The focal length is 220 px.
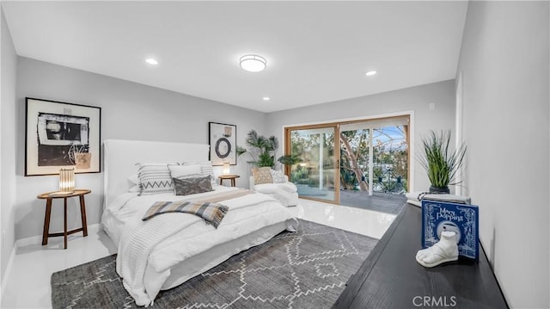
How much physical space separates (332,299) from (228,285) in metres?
0.91

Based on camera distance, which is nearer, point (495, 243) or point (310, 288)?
point (495, 243)

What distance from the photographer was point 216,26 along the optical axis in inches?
82.0

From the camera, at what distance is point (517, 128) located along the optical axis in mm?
686

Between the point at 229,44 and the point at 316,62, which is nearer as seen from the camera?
the point at 229,44

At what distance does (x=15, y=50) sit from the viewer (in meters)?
2.55

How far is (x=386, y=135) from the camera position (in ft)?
18.9

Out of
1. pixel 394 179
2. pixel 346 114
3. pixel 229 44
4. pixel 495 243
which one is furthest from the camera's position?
pixel 394 179

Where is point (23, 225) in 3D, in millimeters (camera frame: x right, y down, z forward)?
(-3170, 889, 2727)

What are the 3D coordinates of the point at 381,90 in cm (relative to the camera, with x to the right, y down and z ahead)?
(201, -119, 406)

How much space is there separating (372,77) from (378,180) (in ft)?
12.0

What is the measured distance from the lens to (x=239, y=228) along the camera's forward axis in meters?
2.43

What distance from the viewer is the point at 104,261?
2.36 m

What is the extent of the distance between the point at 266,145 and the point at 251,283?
3946 mm

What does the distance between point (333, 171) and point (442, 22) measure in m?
3.56

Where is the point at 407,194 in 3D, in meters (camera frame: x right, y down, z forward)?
(1.23, 0.37, 2.00)

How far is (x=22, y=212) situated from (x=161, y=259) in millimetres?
2458

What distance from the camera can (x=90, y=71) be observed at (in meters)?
3.18

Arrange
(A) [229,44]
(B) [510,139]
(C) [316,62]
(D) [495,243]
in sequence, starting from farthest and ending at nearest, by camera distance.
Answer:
1. (C) [316,62]
2. (A) [229,44]
3. (D) [495,243]
4. (B) [510,139]

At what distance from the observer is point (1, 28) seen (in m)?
1.85

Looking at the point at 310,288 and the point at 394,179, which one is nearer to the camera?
the point at 310,288

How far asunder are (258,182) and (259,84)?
84.4 inches

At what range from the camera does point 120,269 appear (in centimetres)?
201
